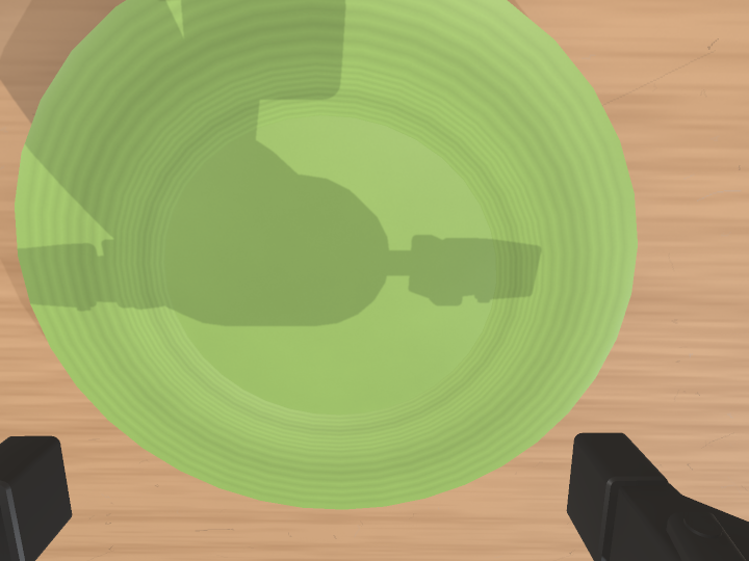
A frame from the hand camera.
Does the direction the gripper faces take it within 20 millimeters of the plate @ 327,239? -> no
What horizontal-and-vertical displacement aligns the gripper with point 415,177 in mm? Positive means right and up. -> [26, 55]
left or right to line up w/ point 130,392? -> left
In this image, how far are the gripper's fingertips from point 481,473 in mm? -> 148
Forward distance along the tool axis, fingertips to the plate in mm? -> 99
